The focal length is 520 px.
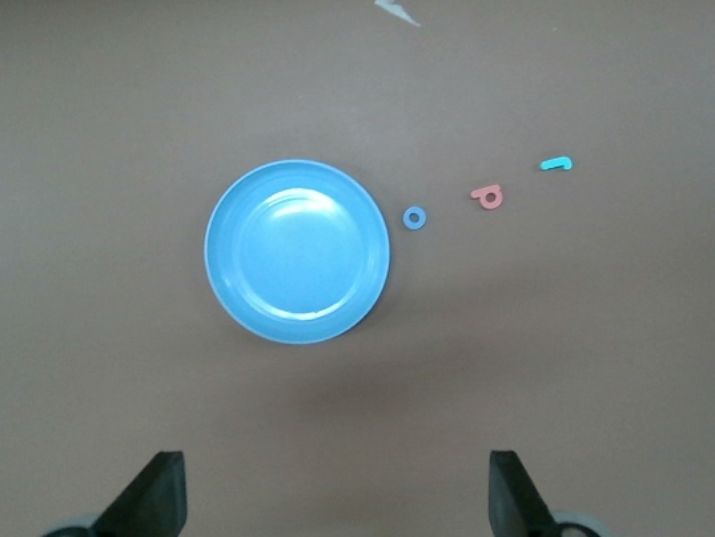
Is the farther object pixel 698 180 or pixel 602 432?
pixel 602 432

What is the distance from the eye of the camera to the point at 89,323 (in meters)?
0.593

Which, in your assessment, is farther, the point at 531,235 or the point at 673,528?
the point at 673,528

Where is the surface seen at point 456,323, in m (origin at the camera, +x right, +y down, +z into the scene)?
(0.112, 0.062, 0.584)

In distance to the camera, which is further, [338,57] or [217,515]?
[217,515]

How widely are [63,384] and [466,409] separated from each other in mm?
468

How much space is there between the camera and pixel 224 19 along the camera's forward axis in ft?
1.799

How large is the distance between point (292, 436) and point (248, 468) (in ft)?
0.217

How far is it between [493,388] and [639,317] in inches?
7.32

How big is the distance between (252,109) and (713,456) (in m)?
0.667

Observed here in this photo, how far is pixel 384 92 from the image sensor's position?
0.555 m

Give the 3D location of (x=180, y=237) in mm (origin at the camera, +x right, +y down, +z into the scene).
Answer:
(-197, -34, 578)

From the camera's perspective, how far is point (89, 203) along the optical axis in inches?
22.66

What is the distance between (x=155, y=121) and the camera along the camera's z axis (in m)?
0.563

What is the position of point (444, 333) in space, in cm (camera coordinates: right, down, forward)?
(9.9, 7.4, 58.6)

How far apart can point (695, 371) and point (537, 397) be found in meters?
0.188

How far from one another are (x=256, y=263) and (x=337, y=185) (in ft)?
0.407

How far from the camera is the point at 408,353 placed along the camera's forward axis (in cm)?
59.0

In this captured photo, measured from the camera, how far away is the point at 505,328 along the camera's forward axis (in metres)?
0.584

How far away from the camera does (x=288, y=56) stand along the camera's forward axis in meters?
0.552

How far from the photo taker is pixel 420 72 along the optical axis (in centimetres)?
55.1
